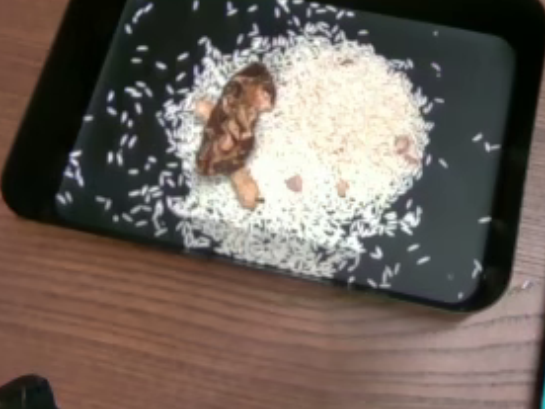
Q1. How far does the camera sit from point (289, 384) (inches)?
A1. 13.5

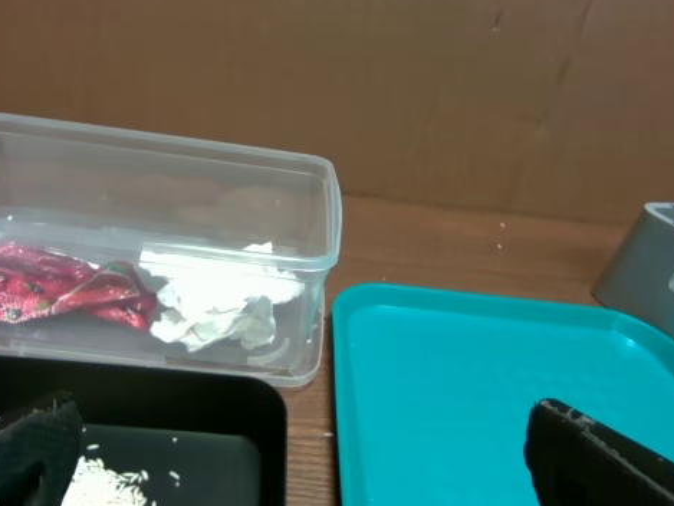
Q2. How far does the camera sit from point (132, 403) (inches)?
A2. 10.3

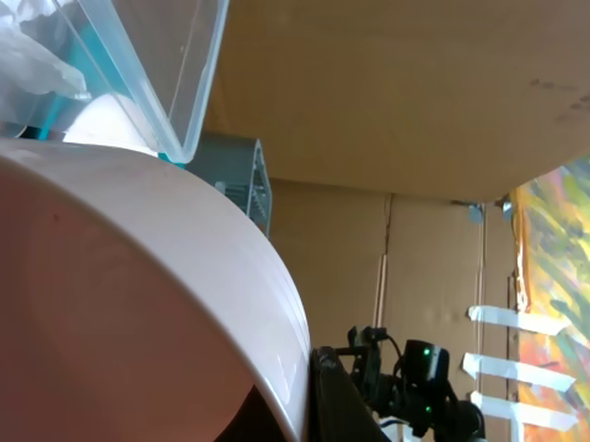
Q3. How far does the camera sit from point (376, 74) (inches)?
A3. 26.0

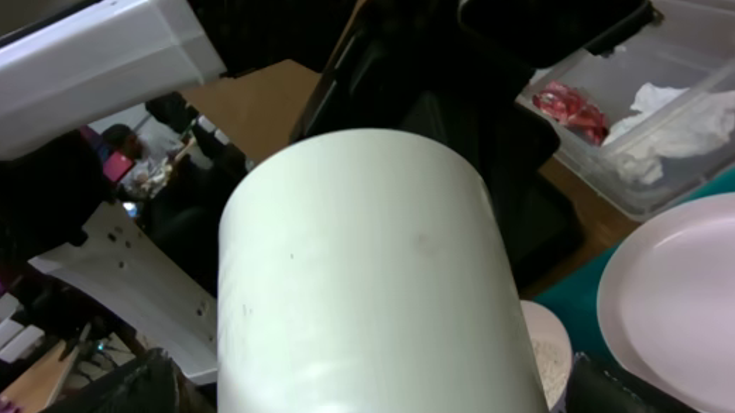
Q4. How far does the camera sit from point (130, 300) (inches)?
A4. 14.8

